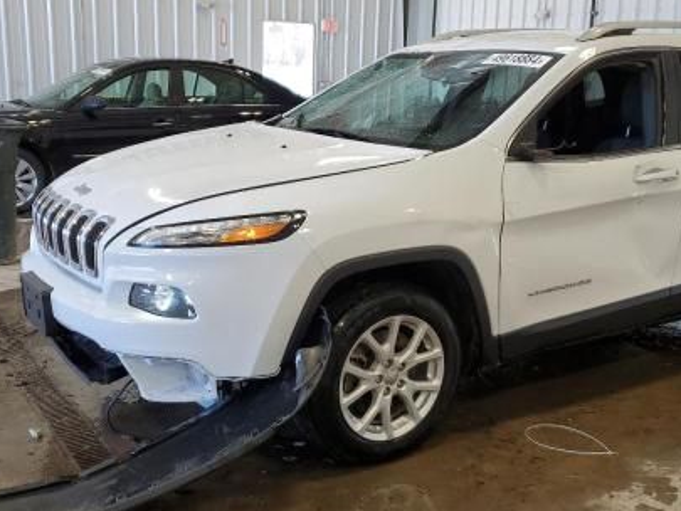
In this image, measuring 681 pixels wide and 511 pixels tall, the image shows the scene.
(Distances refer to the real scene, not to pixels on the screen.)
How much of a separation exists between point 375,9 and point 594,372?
10825 millimetres

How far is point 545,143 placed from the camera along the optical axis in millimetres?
3565

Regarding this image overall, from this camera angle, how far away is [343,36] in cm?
1387

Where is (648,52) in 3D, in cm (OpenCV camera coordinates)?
(141, -93, 384)

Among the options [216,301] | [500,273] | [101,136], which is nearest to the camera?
[216,301]

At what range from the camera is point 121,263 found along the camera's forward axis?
2.91 m

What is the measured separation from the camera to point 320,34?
13646mm

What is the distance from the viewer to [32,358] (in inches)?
175

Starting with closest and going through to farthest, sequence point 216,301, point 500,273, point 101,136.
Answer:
point 216,301, point 500,273, point 101,136

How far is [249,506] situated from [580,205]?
180 centimetres

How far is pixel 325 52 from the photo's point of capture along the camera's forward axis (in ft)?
45.1

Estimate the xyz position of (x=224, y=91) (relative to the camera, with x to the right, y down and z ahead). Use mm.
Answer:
(-1147, -1624, 8520)

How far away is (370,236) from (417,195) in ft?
0.86

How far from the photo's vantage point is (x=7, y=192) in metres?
6.24

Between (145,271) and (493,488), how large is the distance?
1.52m

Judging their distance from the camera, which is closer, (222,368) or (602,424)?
(222,368)

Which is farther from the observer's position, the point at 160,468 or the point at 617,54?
the point at 617,54

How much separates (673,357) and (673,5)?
675 centimetres

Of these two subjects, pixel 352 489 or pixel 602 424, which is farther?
pixel 602 424

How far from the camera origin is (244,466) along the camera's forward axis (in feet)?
11.0

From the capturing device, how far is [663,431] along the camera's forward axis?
3.72 meters

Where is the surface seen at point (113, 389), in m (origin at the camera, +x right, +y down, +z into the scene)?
(-1.07, 0.63, 4.04)

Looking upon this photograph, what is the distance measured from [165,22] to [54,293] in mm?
9697
